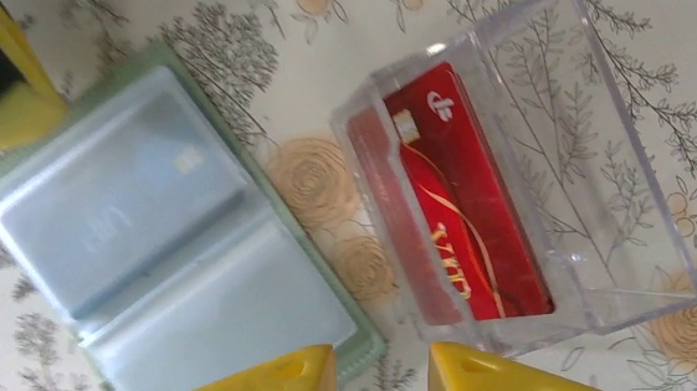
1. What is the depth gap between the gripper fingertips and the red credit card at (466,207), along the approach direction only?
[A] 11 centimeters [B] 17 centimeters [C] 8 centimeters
[C] 8 centimeters
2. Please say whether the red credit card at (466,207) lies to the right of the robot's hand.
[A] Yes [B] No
[A] Yes
